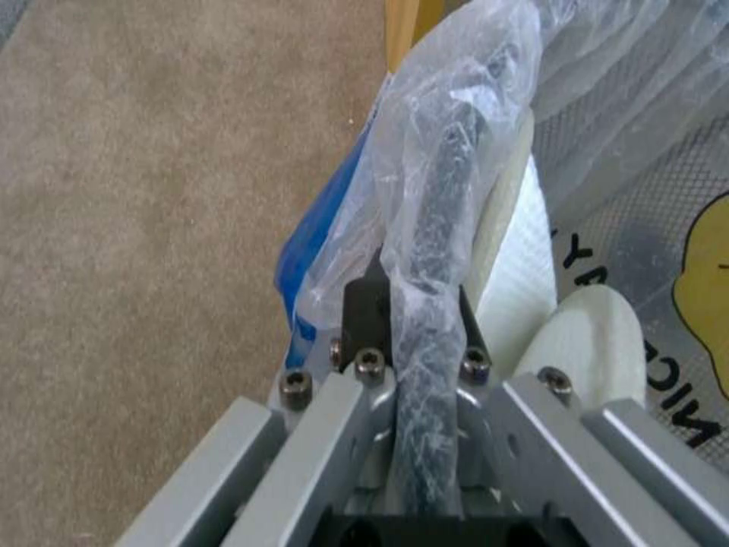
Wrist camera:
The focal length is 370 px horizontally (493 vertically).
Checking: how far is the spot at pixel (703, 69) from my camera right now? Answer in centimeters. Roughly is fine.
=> It's roughly 16 cm from the lens.
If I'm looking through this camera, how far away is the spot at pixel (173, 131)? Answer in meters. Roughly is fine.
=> 0.49 m from the camera.
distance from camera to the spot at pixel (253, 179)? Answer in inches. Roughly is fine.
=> I'd say 19 in.
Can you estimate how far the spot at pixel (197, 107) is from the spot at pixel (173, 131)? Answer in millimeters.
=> About 44 mm, straight-line.
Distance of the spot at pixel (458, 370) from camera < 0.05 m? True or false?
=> False
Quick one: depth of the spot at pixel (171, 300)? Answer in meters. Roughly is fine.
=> The spot at pixel (171, 300) sits about 0.40 m away.
